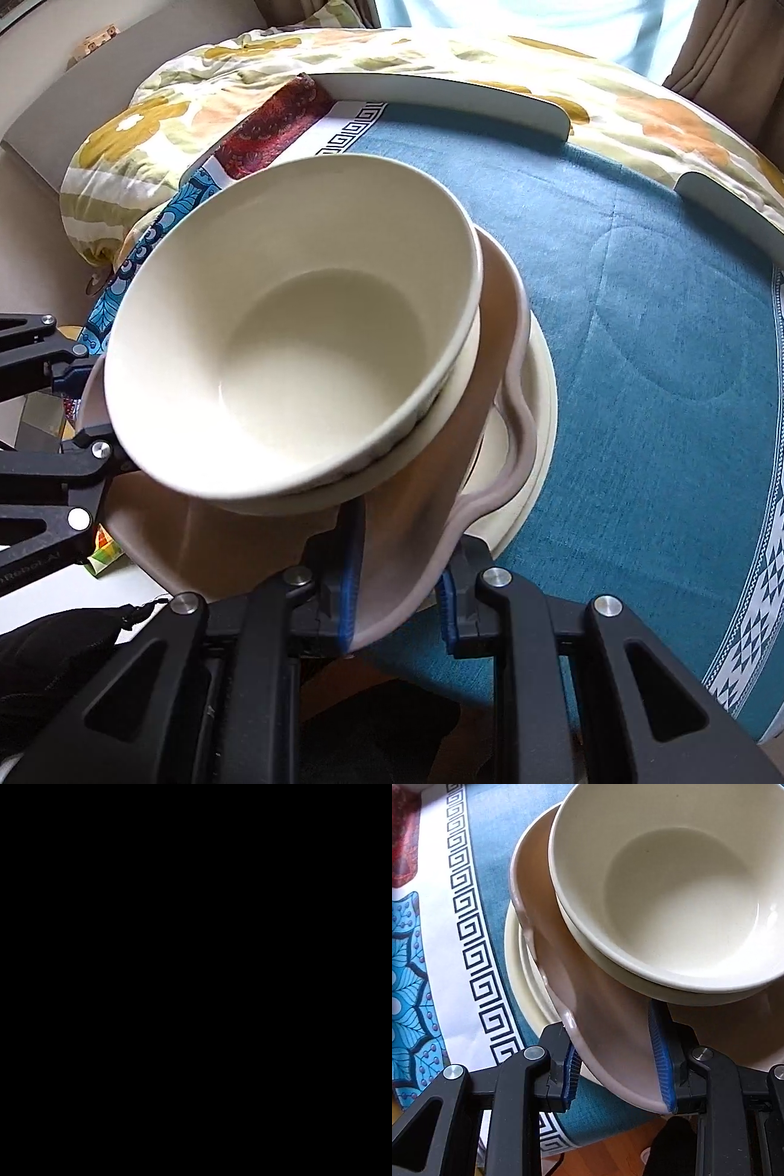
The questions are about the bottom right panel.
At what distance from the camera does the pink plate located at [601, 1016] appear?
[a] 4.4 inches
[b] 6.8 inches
a
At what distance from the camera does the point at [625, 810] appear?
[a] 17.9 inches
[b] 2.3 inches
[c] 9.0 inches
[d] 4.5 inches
d
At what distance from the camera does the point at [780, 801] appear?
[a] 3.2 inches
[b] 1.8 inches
a
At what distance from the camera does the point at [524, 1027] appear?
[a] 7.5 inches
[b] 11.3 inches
a
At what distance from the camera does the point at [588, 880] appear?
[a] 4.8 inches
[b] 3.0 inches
a
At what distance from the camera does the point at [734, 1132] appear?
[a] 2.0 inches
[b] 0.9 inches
a
